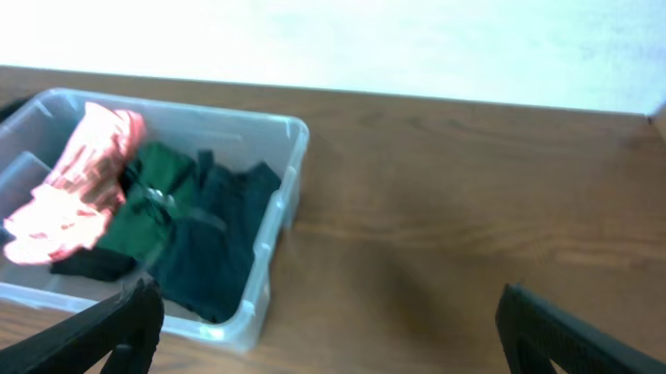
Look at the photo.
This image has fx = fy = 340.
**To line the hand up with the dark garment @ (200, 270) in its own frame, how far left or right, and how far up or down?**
Go 143 millimeters to the left and 166 millimeters down.

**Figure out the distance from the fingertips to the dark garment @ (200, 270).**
Close to 313 millimeters.

